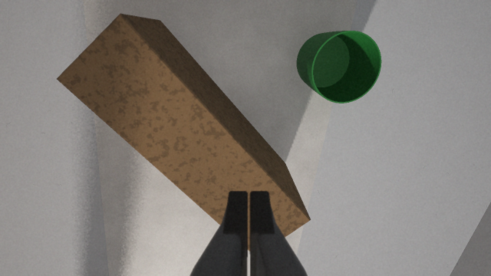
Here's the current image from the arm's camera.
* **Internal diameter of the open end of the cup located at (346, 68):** 4.8cm
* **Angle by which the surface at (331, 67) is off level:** 0 degrees
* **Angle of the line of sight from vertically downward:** 22 degrees
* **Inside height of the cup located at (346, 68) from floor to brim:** 4.7cm
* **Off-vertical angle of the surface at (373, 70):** 1 degree
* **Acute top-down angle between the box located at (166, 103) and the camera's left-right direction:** 50 degrees
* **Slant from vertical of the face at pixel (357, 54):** 2 degrees
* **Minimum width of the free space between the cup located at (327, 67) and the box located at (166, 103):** 5.9cm
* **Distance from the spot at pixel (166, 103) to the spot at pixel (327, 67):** 14.9cm
